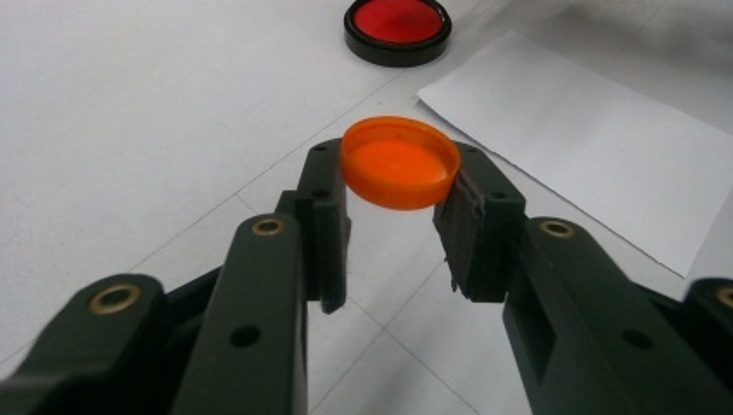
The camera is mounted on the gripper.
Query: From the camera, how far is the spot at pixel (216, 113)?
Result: 0.206m.
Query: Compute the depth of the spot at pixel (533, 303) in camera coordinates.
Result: 0.078m.
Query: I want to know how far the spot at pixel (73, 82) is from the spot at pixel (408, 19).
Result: 0.205m.
